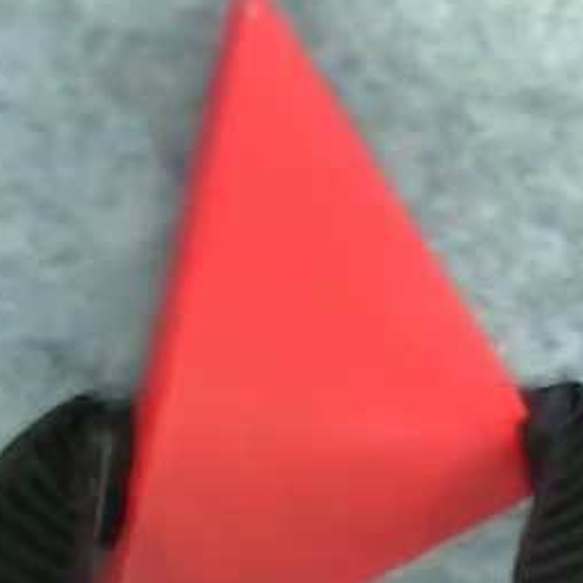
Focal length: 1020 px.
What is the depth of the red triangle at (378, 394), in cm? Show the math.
Actual size ≈ 3.7 cm
Edge pixels: (158, 344), (518, 426)
Size in pixels = sqrt((518 - 158)^2 + (426 - 344)^2) = 369 px
Distance from the camera = focal length * actual size / size in pixels = 1020 * 3.7 / 369 = 10.2 cm
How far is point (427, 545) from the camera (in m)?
0.109
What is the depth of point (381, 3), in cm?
8.9
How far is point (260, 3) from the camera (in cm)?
8.6
